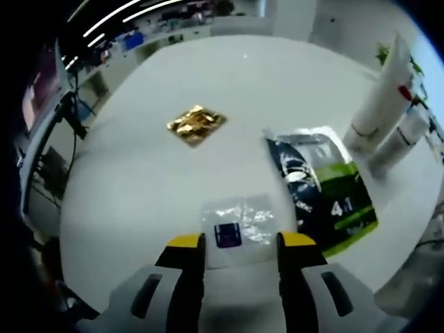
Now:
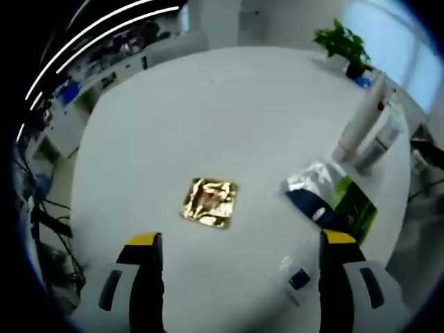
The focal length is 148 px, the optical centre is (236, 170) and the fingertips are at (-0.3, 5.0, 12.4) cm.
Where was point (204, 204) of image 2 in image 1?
[187, 121]
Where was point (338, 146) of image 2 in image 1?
[350, 127]
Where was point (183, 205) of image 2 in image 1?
[173, 119]
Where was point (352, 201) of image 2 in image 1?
[347, 189]
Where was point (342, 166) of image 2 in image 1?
[350, 152]
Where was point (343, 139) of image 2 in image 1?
[355, 118]
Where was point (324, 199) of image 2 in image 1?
[310, 166]
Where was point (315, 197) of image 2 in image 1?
[300, 158]
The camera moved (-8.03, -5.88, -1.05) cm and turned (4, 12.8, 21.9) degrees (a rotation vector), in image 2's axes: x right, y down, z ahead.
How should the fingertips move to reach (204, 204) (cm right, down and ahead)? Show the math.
Match in image 1: (187, 121)
Lens distortion: small
Without the rotation = (187, 121) rotated by (-4, -12.8, -21.9) degrees = (134, 157)
Shift in x = 134 − 204 = -70 px
Pixels from centre = 134 − 236 = -102 px
Depth = (focal length × move right − pixels from centre × move ahead) / shift = (148 × (-8.03) − (-102) × (-1.05)) / (-70) = (-1188.44 − 107.1) / (-70) = -1295.54 / (-70) = 18.5 cm
Right of the camera ≈ -4.1 cm
Down from the camera ≈ 4.5 cm
Offset = (right, down, depth) − fingertips = (-4.1, 4.5, 18.5) − (-0.3, 5.0, 12.4) = (-3.8, -0.5, 6.1) cm
Would the fingertips close on that exact spot? no
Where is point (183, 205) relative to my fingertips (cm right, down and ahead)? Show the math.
Match in image 1: (173, 119)
Lens distortion: too large to triangulate
Estimated depth ≈ 18.0 cm
Right of the camera ≈ -6.8 cm
Down from the camera ≈ 4.5 cm
Offset = (right, down, depth) − fingertips = (-6.8, 4.5, 18.0) − (-0.3, 5.0, 12.4) = (-6.5, -0.5, 5.6) cm
Would the fingertips close on that exact spot? no
